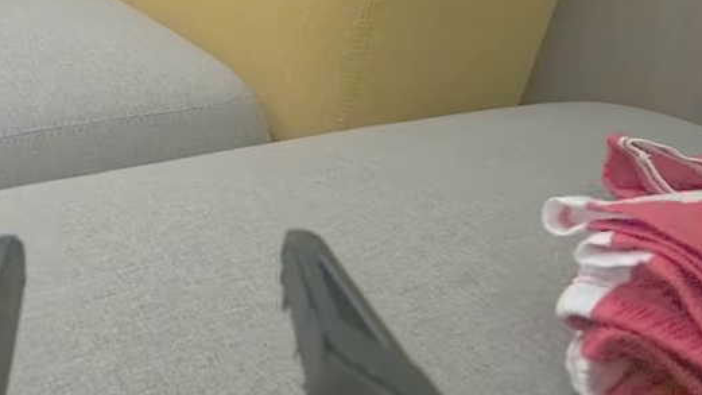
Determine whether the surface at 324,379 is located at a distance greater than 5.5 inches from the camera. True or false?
False.
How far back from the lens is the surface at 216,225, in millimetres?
Approximately 347 millimetres.
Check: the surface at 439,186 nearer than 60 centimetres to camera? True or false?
True.
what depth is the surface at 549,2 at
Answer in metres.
Approximately 0.803 metres.
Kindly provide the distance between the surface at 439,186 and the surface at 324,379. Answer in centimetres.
Approximately 35.7 centimetres.
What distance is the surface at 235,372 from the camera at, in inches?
Approximately 10.0 inches.
